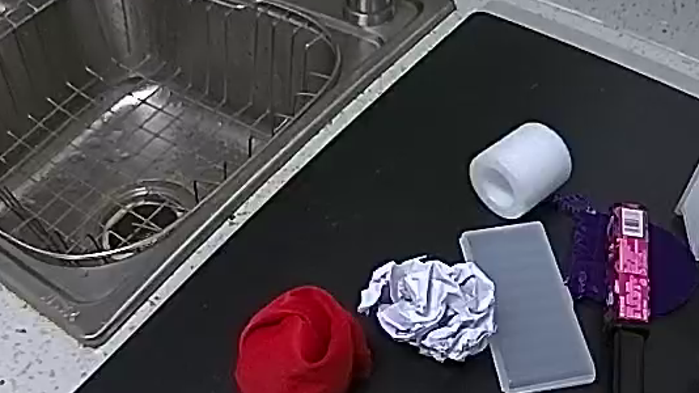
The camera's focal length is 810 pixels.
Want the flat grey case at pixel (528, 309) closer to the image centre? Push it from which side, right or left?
right
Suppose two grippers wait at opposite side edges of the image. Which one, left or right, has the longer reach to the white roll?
left
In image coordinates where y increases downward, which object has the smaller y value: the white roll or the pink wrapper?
the white roll
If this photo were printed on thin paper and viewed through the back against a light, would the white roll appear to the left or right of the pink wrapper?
right
